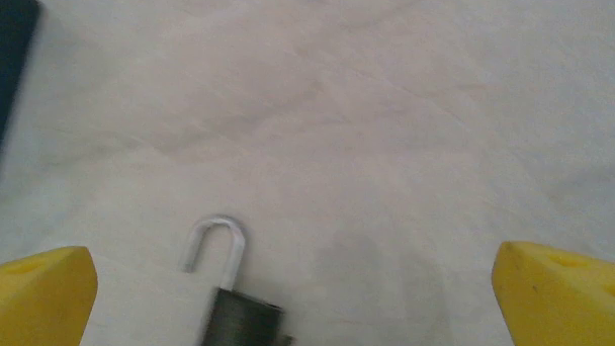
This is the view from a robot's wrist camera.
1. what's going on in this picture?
an open padlock with a dark body lies on a pale, faintly marbled surface, with two yellow gripper fingers poking in at the sides.
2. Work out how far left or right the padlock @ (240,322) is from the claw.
Left by 2.1 cm.
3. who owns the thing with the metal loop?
can't tell from a photo
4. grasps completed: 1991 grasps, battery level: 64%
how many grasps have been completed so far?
1991 grasps have been completed.
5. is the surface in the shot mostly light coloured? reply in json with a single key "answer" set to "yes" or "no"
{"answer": "yes"}
